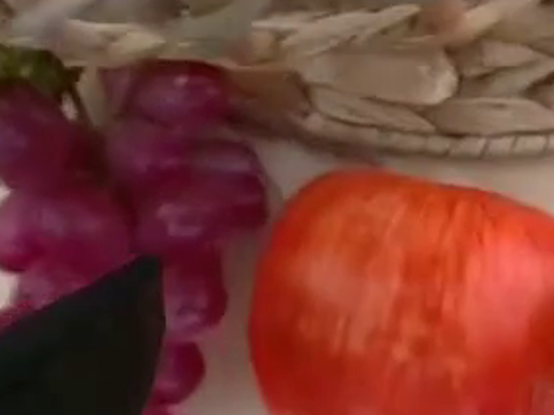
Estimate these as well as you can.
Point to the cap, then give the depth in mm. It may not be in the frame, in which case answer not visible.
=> not visible
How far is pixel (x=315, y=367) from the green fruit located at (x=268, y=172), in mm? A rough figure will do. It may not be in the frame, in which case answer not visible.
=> not visible
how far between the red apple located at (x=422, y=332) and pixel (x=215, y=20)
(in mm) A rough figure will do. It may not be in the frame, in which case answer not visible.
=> About 60 millimeters
